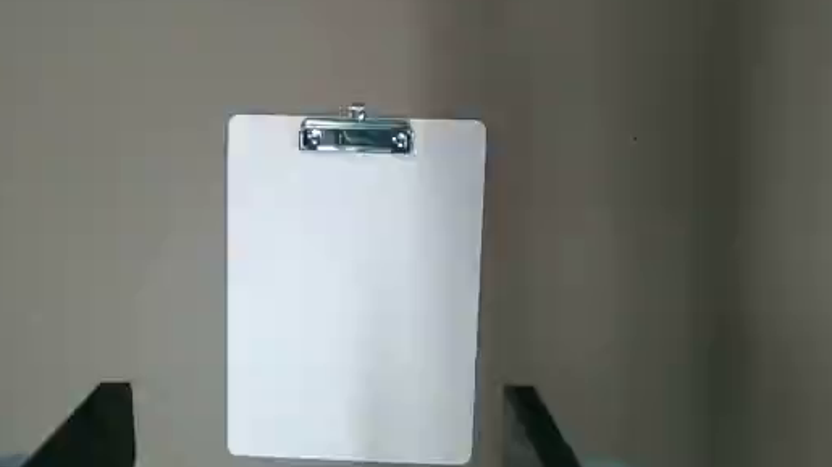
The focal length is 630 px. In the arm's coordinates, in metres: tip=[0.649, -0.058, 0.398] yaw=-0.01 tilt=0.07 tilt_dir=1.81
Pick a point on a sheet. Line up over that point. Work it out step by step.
Sheet: at (357, 288)
Going straight down, the gripper lands at: (361, 222)
Error right in the image ≈ -0.003 m
Error up in the image ≈ -0.059 m
Image right, in the arm's axes = (cos(yaw), sin(yaw)) = (cos(-0.01), sin(-0.01)) = (1.000, -0.010)
Image up, in the arm's axes = (-sin(yaw), cos(yaw)) = (0.010, 1.000)
Move = error right × image right + error up × image up = -0.003 × (1.000, -0.010) + (-0.059) × (0.010, 1.000) = (-0.004, -0.059) m
New position = tip + move = (0.649, -0.058) + (-0.004, -0.059) = (0.645, -0.117) m
Distance to move = √((-0.004)² + (-0.059)²) = 0.059 m
Lined up already (within 0.02 m)? 0.059 ≥ 0.02, so no
